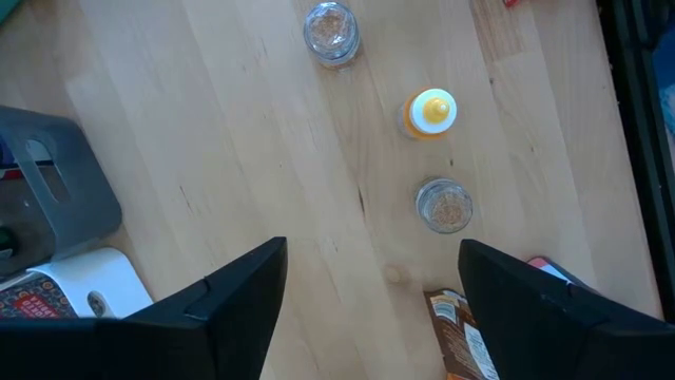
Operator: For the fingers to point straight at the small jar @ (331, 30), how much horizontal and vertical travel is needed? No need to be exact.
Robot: left by 17 millimetres and up by 82 millimetres
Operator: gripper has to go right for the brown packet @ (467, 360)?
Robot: yep
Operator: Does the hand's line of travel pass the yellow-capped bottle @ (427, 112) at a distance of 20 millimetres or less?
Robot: nope
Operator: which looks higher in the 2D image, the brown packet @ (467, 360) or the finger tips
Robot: the finger tips
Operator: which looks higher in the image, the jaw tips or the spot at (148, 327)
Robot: the jaw tips
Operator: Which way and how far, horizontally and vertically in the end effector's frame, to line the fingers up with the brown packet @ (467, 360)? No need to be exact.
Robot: right by 77 millimetres and down by 133 millimetres
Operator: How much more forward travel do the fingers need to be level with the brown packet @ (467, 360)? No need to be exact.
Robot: 85 millimetres
